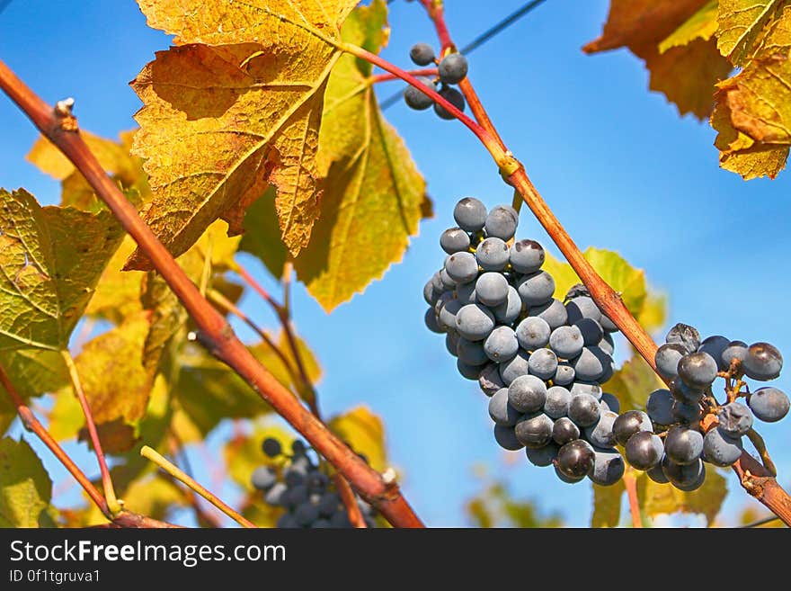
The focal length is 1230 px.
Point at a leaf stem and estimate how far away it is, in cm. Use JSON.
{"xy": [93, 434], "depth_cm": 54.6}
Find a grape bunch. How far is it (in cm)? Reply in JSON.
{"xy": [526, 345], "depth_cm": 49.9}
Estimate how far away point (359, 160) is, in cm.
68.7
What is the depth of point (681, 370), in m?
0.453
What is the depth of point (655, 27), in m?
0.700
